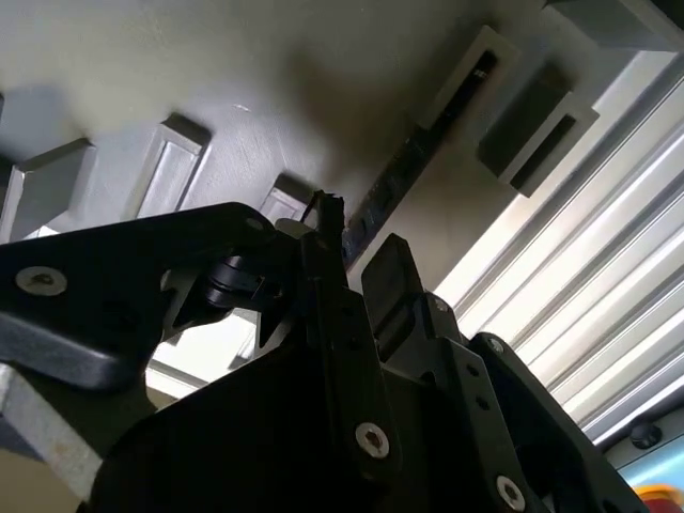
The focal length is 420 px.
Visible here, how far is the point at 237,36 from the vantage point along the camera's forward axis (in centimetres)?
14.7

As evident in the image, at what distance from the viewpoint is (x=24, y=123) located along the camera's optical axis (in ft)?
0.529

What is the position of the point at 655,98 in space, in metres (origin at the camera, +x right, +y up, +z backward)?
(0.124, 0.062, -0.165)

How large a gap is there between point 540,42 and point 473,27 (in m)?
0.025

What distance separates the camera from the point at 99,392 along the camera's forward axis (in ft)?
0.207

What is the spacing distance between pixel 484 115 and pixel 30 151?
0.178m

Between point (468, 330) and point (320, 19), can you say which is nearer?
point (320, 19)

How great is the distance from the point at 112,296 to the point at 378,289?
0.083 metres

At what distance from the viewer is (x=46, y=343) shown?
6.0 cm

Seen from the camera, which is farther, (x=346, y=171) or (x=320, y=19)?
(x=346, y=171)

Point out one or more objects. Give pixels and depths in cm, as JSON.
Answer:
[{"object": "tray", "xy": [215, 87], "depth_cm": 15.5}, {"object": "ram", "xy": [401, 176], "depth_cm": 15.7}]

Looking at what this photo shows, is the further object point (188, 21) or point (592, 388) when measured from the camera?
point (592, 388)

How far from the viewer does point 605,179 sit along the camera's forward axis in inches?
7.10

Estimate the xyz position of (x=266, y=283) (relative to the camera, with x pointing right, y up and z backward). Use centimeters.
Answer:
(-1.8, -0.7, -10.5)

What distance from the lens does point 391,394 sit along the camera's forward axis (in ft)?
0.268

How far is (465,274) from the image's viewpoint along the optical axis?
8.01 inches

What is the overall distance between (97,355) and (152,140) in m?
0.116

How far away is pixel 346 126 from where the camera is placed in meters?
0.162
